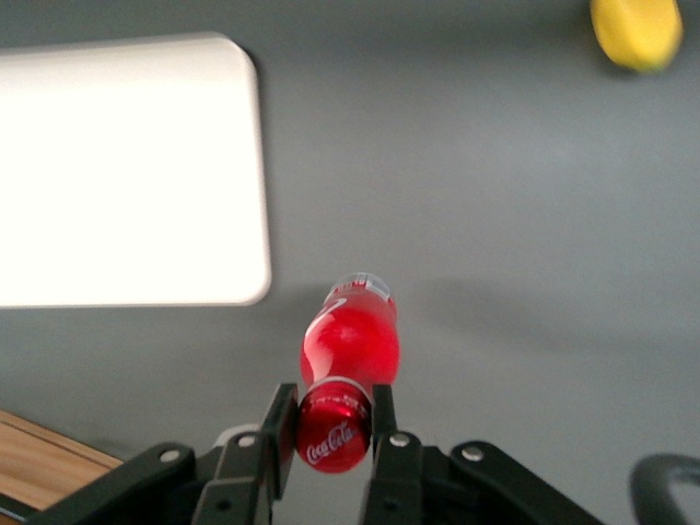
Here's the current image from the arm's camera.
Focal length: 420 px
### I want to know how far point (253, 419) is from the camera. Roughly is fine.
I'd estimate 48 cm.

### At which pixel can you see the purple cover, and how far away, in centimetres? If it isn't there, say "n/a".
n/a

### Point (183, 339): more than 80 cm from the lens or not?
No

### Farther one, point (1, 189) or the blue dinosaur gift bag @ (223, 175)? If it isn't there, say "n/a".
n/a

